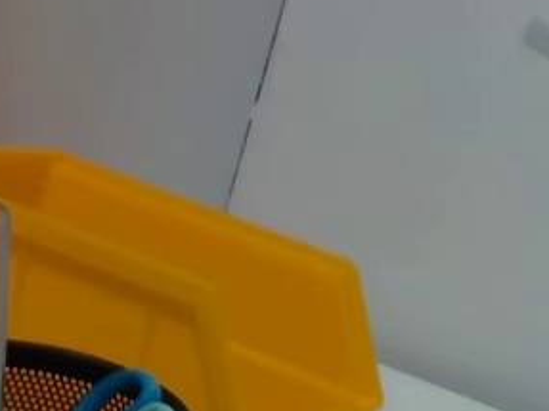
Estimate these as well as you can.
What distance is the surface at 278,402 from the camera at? 22.1 in
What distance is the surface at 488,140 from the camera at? 33.1 in
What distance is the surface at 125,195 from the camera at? 24.0 in
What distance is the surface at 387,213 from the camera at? 34.2 in
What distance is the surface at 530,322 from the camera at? 32.8 in
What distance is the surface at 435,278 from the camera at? 33.8 in
